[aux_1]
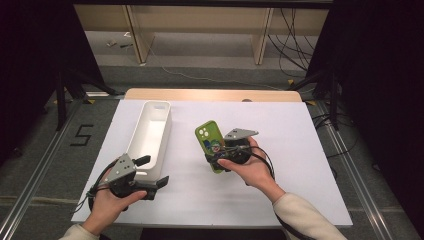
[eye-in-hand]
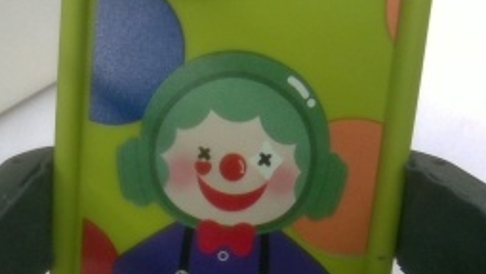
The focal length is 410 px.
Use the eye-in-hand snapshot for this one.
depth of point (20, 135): 231 mm
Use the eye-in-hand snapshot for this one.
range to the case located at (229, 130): 77 mm
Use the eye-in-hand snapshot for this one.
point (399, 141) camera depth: 81 mm
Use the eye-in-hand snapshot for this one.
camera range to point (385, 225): 83 mm
